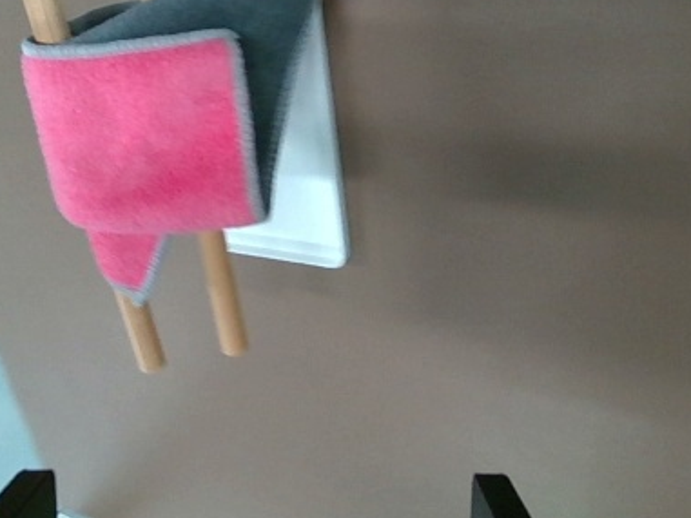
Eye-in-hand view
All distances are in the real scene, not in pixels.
[request] If I drew a straight line from the spot at pixel (510, 64) to the spot at pixel (679, 314), how long would it be? No need to be exact.
[reply] 0.17 metres
[request] Estimate the camera's range to the spot at pixel (405, 352). No need to be exact.
[reply] 0.50 metres
[request] Given the spot at pixel (292, 339) and the spot at pixel (182, 491), return the one farther from the camera.
[reply] The spot at pixel (182, 491)
[request] What's the straight distance from the spot at pixel (510, 116) over to the spot at pixel (182, 491)? No need to be exact.
[reply] 0.55 metres
[request] Guess how far the spot at pixel (510, 116) is from the lens. No need to be exact.
[reply] 0.37 metres
[request] Would you say the spot at pixel (363, 2) sits under 0.5 metres away from the camera? Answer yes or no.
[reply] Yes
